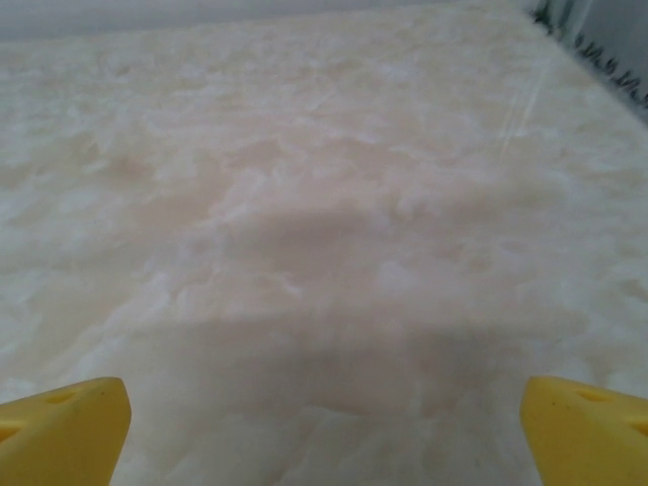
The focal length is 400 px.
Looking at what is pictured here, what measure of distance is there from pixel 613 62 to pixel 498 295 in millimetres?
330

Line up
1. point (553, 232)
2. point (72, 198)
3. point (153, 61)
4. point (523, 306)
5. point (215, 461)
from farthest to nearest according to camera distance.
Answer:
point (153, 61) → point (72, 198) → point (553, 232) → point (523, 306) → point (215, 461)

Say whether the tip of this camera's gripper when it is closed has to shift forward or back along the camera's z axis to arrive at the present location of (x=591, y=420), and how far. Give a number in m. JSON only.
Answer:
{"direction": "back", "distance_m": 0.022}

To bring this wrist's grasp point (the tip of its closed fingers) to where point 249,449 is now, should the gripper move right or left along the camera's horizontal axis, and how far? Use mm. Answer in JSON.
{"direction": "left", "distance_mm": 28}

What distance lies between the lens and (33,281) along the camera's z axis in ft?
0.648

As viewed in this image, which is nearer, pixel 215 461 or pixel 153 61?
pixel 215 461

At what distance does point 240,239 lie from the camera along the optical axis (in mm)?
209

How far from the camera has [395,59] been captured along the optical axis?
1.078 ft

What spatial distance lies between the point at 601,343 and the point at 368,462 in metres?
0.109

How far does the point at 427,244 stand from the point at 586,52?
0.349m

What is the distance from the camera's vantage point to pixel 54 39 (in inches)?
15.20

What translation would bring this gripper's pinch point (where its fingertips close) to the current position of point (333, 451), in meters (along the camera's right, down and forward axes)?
(0.003, 0.038, 0.049)

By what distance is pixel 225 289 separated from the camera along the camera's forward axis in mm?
190

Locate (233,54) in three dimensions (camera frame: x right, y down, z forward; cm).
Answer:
(-8.0, -17.0, 34.8)

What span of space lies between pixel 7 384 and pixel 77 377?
0.029 m

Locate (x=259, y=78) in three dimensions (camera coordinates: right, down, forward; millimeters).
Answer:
(-52, -136, 319)

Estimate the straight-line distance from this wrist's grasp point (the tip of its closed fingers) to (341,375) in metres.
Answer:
0.069

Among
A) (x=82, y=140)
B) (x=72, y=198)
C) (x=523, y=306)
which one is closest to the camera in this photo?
(x=523, y=306)

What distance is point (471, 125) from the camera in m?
0.266

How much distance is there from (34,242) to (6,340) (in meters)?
0.060

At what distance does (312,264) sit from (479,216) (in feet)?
0.307

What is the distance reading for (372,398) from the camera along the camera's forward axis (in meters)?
0.154

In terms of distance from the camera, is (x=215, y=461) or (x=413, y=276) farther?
(x=413, y=276)

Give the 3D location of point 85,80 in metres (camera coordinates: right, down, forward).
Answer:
(-0.200, -0.140, 0.330)

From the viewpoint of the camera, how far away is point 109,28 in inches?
15.74

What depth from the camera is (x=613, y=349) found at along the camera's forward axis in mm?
162

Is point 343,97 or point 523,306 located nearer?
point 523,306
